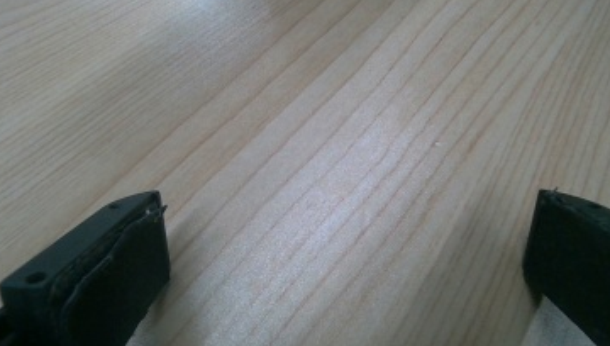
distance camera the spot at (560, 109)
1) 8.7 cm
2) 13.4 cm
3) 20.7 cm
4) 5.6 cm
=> 2) 13.4 cm
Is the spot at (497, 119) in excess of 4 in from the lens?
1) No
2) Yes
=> 2) Yes
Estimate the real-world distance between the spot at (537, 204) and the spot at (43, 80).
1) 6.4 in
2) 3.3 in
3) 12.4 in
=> 1) 6.4 in
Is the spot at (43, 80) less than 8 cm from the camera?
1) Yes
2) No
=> 2) No
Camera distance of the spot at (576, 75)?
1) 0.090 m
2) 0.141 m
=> 2) 0.141 m
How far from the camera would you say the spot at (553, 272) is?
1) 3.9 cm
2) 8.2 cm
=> 2) 8.2 cm
